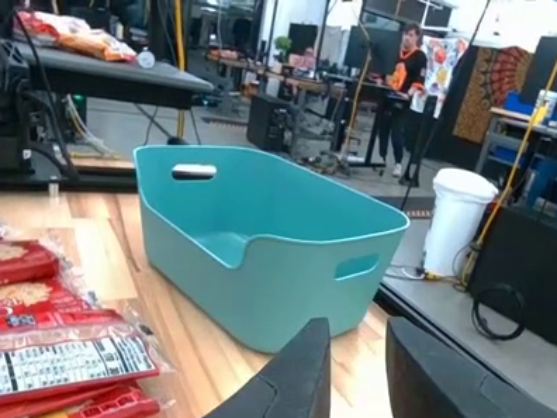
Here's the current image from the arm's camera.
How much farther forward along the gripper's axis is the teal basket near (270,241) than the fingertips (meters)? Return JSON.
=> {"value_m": 0.234}
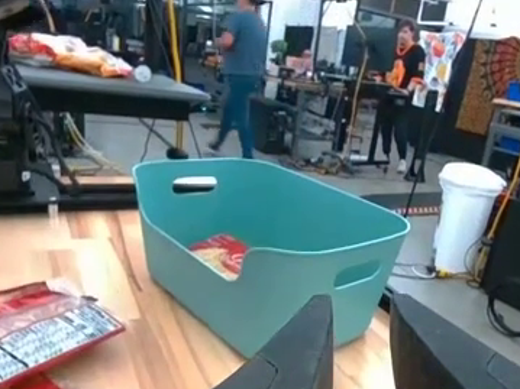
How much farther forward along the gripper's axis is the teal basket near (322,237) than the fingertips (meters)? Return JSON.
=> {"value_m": 0.423}
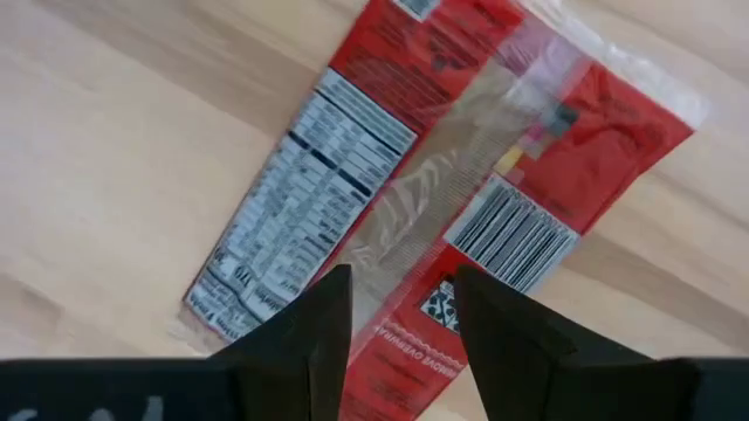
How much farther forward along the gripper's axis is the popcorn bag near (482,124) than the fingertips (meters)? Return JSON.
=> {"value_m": 0.038}
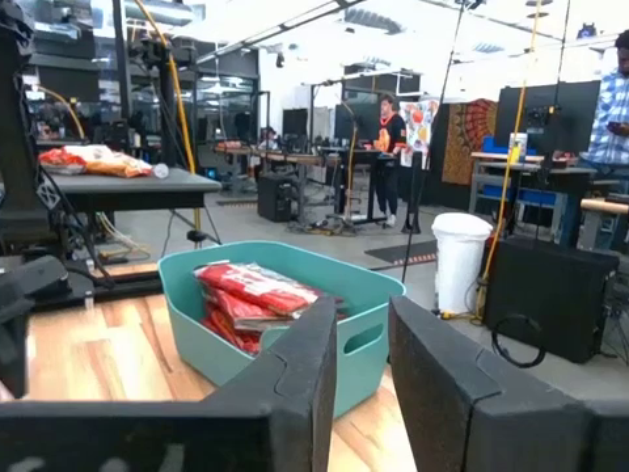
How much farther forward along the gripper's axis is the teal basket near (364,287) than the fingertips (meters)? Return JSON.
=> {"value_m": 0.366}
